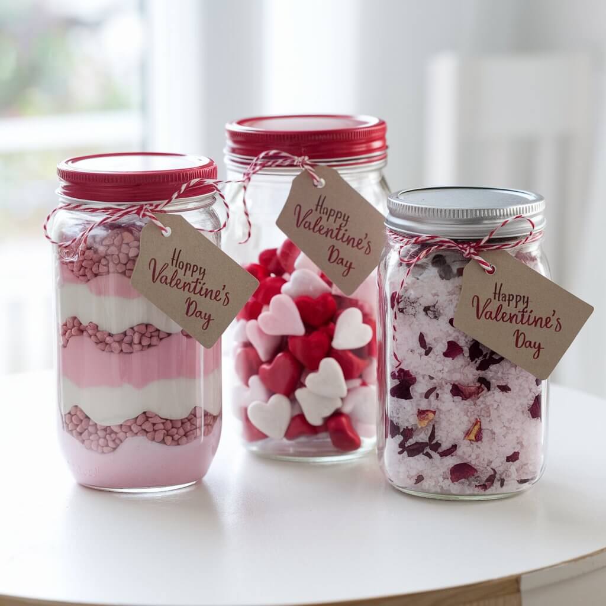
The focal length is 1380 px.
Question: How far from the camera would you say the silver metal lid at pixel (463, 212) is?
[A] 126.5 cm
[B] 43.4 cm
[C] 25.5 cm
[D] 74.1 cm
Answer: D

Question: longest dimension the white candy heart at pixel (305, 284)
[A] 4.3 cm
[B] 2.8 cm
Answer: B

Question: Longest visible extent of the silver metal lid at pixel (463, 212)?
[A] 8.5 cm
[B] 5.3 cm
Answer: A

